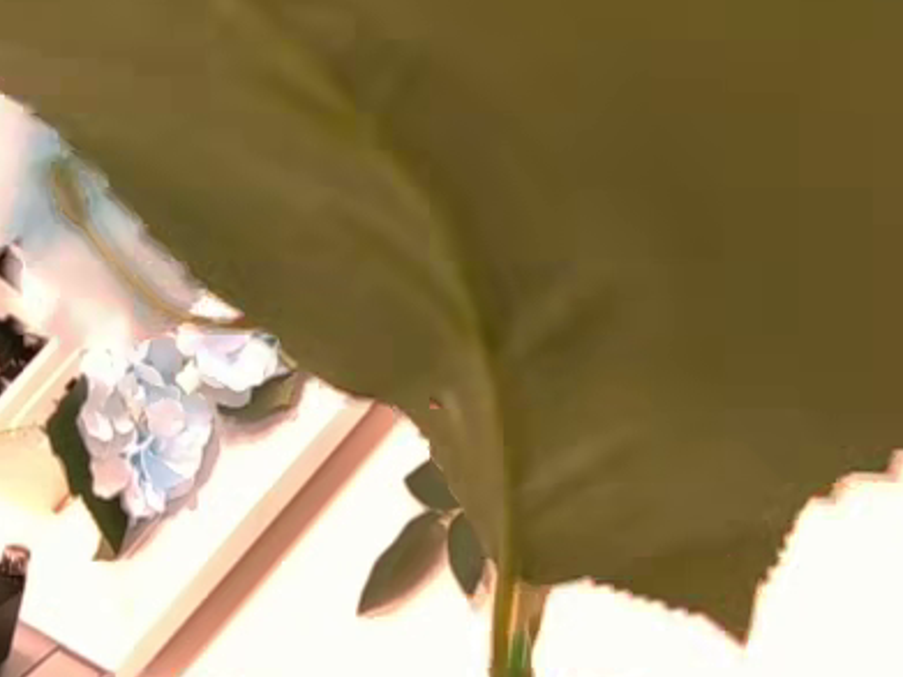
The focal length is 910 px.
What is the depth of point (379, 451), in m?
0.61
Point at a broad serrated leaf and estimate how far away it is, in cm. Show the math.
Pixel: (416, 546)
Endpoints: (363, 614), (442, 520)
Size in pixels = √((442 - 363)² + (614 - 520)²) = 123 px
Actual size ≈ 7.2 cm
Distance = focal length · actual size / size in pixels = 910 · 7.2 / 123 = 53.3 cm
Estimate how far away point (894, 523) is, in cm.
38.6
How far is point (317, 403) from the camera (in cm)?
67.3
